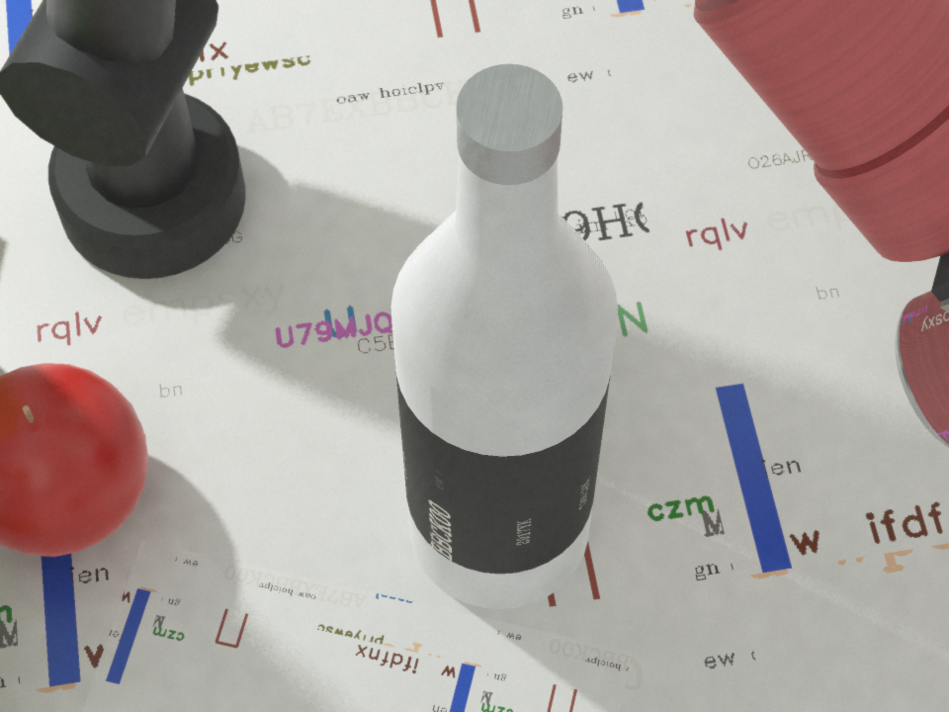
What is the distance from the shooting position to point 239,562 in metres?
0.786

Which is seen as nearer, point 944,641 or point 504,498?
point 504,498

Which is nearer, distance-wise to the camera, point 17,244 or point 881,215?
point 881,215

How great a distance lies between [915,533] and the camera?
0.792m

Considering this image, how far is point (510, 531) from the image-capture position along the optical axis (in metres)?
0.703

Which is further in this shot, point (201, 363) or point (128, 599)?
point (201, 363)

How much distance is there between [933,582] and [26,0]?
0.512 meters

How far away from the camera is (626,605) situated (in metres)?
0.777

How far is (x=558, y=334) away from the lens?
1.965 feet

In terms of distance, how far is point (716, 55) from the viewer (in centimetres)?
90.8

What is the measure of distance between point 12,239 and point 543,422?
0.340 m

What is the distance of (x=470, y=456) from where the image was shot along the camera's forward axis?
0.648 m

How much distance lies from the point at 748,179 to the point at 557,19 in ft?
0.419

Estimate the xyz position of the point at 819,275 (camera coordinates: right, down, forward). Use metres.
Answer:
(0.156, -0.036, 0.851)

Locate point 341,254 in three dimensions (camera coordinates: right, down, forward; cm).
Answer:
(-6.1, -4.6, 85.6)

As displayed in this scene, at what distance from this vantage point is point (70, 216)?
2.714 ft

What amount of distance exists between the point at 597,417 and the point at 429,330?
8.5 cm
